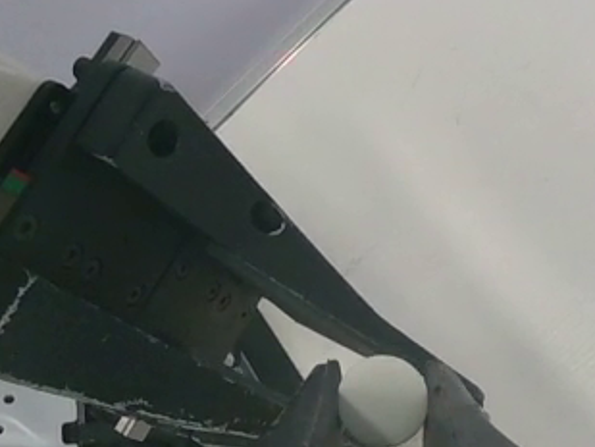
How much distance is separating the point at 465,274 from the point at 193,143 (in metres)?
0.39

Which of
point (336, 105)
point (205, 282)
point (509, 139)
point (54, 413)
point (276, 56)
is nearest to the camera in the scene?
point (205, 282)

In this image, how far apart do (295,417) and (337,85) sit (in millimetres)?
570

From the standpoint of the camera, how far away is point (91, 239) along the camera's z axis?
0.586 feet

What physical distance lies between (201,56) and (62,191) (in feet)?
1.99

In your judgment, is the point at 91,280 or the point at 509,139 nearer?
the point at 91,280

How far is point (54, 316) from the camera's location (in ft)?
0.52

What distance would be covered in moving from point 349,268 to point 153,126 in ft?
1.40

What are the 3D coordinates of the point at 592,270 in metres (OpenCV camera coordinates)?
(0.197, 0.031, 0.482)

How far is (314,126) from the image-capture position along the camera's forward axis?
65.5 cm

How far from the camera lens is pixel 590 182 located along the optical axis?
1.660 ft

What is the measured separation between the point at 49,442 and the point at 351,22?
42.8cm

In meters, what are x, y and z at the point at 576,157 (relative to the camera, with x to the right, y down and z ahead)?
(0.198, -0.047, 0.518)

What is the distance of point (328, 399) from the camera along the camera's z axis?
0.385 ft

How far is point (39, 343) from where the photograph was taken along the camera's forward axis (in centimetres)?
15.8

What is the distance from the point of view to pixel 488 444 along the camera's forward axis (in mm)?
95

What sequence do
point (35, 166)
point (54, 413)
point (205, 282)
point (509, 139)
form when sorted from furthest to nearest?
point (509, 139) → point (54, 413) → point (205, 282) → point (35, 166)

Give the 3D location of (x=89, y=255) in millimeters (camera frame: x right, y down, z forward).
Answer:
(-47, 8, 179)

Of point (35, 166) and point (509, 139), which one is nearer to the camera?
point (35, 166)

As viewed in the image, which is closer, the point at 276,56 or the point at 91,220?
the point at 91,220

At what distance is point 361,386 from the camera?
125 millimetres

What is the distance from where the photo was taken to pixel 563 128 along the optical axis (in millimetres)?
532

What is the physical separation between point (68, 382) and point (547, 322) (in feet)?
1.27
